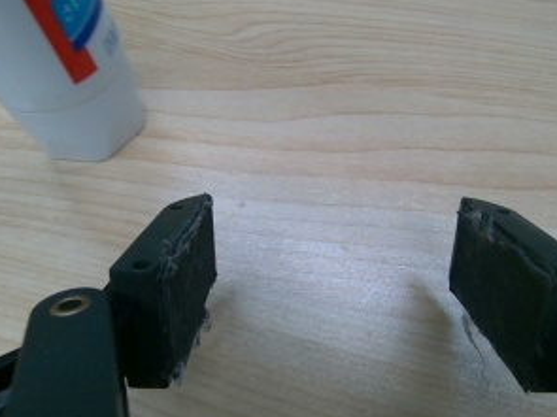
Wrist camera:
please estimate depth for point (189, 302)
7.8 centimeters

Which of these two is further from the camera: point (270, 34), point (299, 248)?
point (270, 34)

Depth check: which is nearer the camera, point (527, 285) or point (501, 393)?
point (527, 285)

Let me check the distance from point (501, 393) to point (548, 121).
9.8 centimeters

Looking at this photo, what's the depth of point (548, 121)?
14.2 centimeters

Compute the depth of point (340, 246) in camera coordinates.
11.9 centimeters

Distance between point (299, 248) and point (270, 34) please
9.7 centimeters

